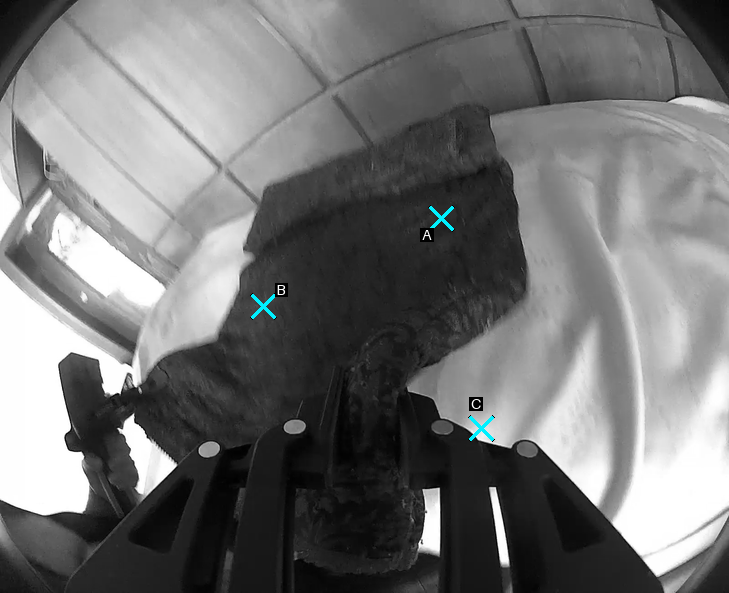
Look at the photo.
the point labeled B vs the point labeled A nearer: The point labeled A.
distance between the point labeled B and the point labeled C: 0.279 m.
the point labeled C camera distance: 0.150 m.
